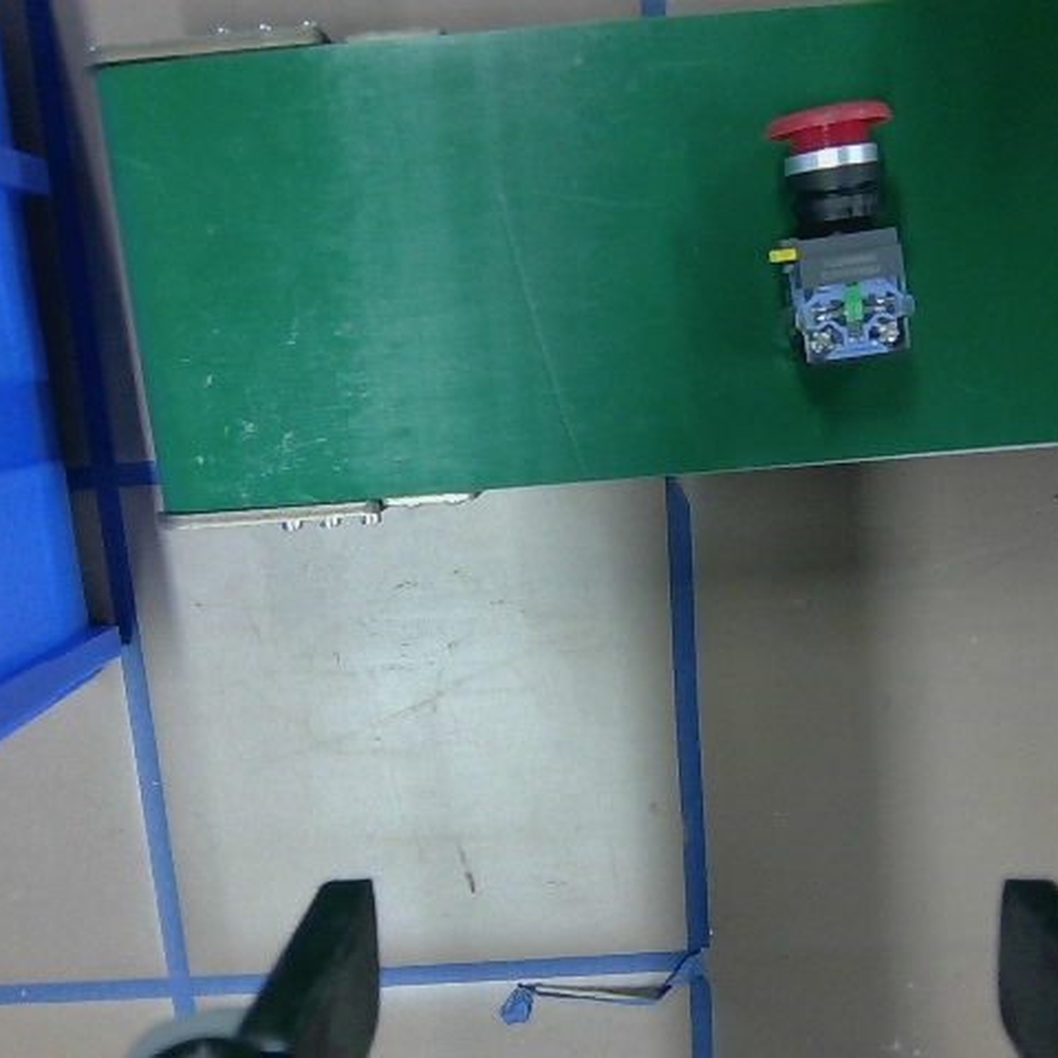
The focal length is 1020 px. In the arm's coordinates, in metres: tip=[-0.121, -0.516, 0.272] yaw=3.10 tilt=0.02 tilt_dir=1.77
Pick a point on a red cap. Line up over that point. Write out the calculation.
Red cap: pixel (825, 126)
Where the gripper would land: (649, 581)
Error right in the image: about 0.055 m
Error up in the image: about 0.162 m
Image right, in the arm's axes = (cos(yaw), sin(yaw)) = (cos(3.10), sin(3.10)) = (-0.999, 0.042)
Image up, in the arm's axes = (-sin(yaw), cos(yaw)) = (-0.042, -0.999)
Move = error right * image right + error up * image up = 0.055 * (-0.999, 0.042) + 0.162 * (-0.042, -0.999) = (-0.062, -0.160) m
Target = tip + move = (-0.121, -0.516) + (-0.062, -0.160) = (-0.183, -0.676) m
Length of the move = sqrt((-0.062)^2 + (-0.160)^2) = 0.172 m
Lined up before the move (within 0.02 m)? 0.172 >= 0.02, so no
